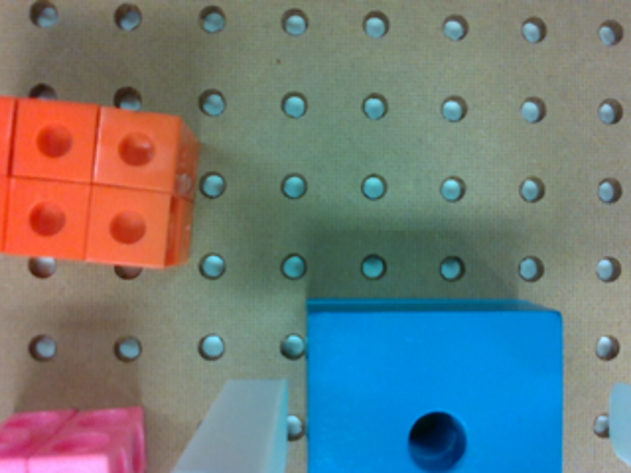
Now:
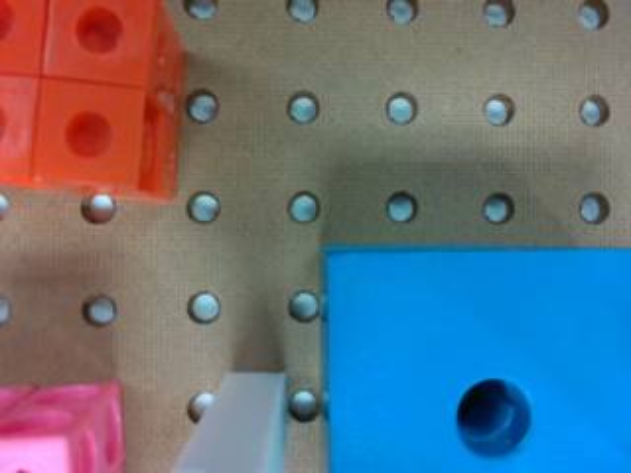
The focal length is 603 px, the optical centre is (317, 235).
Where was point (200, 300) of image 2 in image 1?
[208, 341]
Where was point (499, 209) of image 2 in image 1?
[453, 268]
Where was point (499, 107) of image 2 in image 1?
[454, 185]
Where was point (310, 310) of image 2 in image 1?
[298, 348]
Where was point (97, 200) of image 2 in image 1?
hidden
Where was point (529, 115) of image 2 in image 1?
[477, 193]
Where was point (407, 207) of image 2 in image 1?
[378, 266]
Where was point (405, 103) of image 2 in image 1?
[377, 181]
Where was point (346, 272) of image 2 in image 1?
[322, 329]
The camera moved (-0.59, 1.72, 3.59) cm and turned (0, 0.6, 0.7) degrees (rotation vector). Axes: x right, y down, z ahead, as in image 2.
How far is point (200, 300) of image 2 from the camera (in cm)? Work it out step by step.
Same point in image 1: (208, 341)
Lens distortion: small
With the camera's turn undone = (208, 341) rotated by (0, -0.6, -0.7) degrees = (203, 343)
Disparity in y = 343 - 300 = 43 px
Pixels from centre = 343 - 235 = 108 px
Depth = (focal length * move down - pixels from centre * move ahead) / disparity = (603 * 1.72 - 108 * 3.59) / 43 = (1037.16 - 387.72) / 43 = 649.44 / 43 = 15.1 cm
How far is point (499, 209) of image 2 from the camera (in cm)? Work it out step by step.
Same point in image 1: (453, 268)
Lens distortion: small
With the camera's turn undone = (453, 268) rotated by (0, -0.6, -0.7) degrees = (447, 266)
Disparity in y = 266 - 209 = 57 px
Pixels from centre = 266 - 235 = 31 px
Depth = (focal length * move down - pixels from centre * move ahead) / disparity = (603 * 1.72 - 31 * 3.59) / 57 = (1037.16 - 111.29) / 57 = 925.87 / 57 = 16.2 cm
